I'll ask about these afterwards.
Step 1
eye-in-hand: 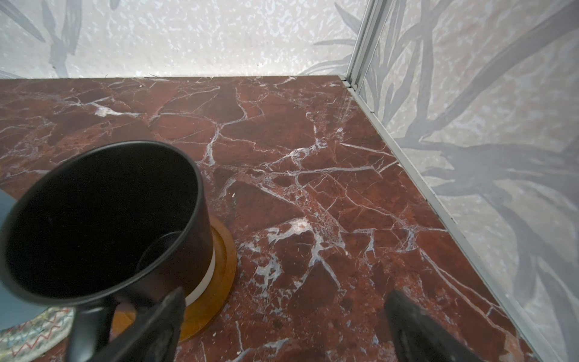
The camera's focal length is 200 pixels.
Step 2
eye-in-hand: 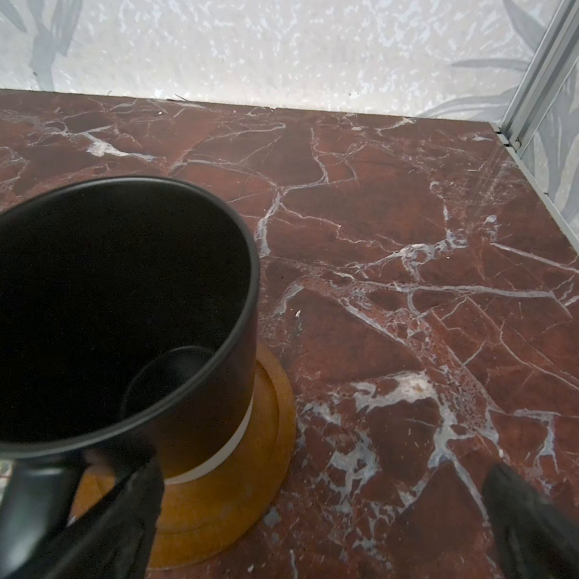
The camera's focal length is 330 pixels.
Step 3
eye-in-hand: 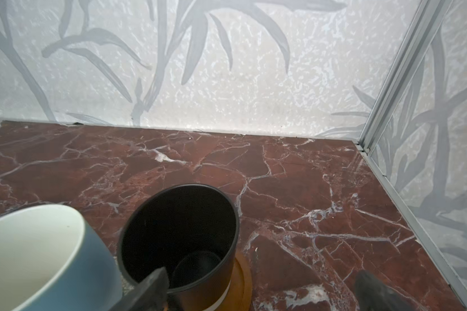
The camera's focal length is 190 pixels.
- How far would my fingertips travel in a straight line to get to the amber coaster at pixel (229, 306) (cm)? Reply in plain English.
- Around 13.6 cm, I'd say.
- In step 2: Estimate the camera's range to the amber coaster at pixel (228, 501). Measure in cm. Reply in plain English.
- I'd say 15.0 cm.
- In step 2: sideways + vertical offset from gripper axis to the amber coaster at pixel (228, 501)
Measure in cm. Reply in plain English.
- Translate 4.0 cm left and 6.1 cm down.
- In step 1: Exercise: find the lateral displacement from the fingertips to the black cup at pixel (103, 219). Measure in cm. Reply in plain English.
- About 12.2 cm left.
